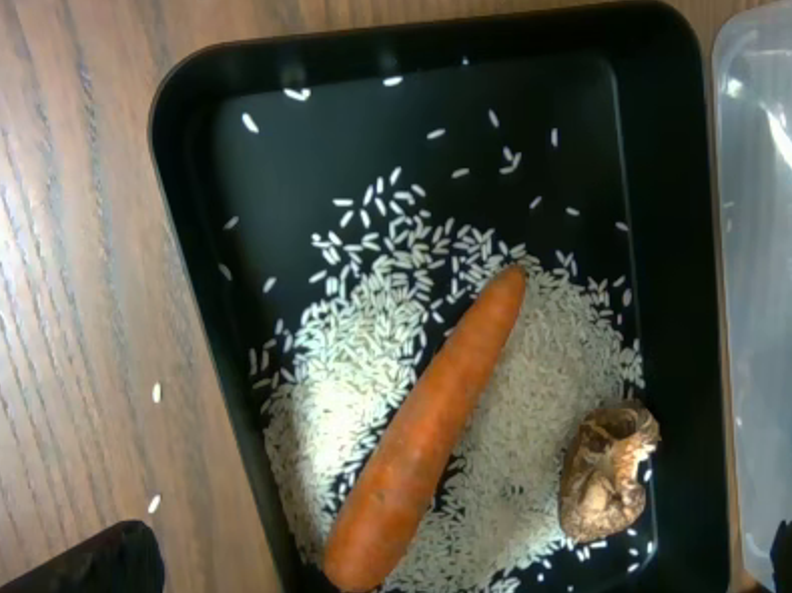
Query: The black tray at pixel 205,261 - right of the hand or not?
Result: no
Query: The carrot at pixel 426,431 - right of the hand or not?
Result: no
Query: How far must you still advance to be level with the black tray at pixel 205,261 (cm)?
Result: 12.6 centimeters
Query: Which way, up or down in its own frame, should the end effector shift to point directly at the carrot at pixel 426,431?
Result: down
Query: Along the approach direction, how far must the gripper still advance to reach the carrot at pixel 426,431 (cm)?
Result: 12.4 centimeters
